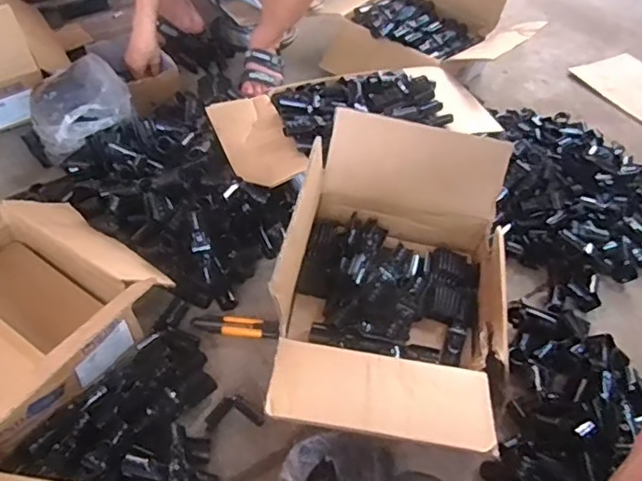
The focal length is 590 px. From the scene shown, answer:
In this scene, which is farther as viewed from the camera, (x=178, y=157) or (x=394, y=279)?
(x=178, y=157)

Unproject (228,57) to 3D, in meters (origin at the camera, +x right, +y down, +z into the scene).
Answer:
(-0.249, -0.492, 1.572)

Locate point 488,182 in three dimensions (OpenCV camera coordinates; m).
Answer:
(0.275, -0.096, 0.962)

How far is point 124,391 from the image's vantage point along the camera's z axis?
32.67 inches

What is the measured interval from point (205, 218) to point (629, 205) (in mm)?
844

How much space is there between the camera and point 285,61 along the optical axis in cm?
155.1

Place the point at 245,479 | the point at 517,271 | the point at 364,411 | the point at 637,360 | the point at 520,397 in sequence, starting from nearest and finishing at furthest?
1. the point at 364,411
2. the point at 245,479
3. the point at 520,397
4. the point at 637,360
5. the point at 517,271

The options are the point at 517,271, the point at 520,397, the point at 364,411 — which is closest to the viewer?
the point at 364,411

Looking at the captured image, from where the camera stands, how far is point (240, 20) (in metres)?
1.53

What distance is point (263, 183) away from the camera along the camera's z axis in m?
1.07

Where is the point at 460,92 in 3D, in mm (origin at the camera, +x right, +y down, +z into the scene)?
(315, -334, 1322)

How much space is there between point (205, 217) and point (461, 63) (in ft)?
2.47

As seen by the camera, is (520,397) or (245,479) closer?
(245,479)

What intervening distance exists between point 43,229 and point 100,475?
0.39m

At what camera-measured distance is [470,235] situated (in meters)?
1.02

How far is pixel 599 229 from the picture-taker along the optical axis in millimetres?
1133

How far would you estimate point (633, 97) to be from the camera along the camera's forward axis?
1594mm

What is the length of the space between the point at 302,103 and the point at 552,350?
647mm

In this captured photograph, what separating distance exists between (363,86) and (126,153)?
48.8 cm

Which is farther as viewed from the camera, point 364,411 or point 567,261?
point 567,261

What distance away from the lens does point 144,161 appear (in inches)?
43.05

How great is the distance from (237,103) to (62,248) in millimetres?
481

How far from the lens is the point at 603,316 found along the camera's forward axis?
1071mm
